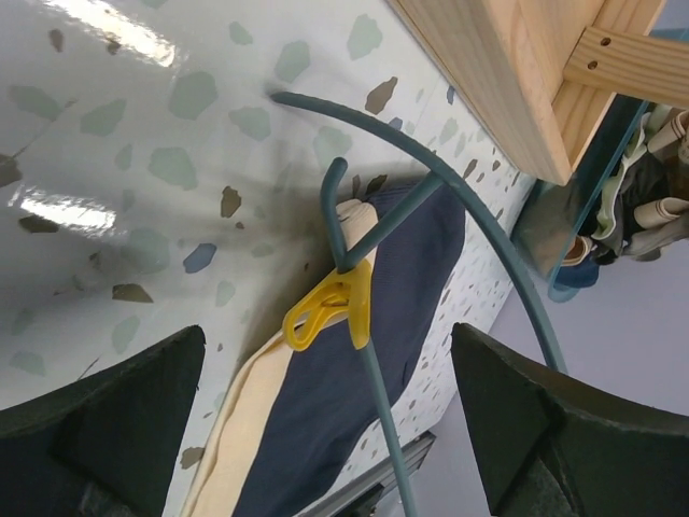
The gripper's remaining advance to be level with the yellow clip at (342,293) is 27 mm.
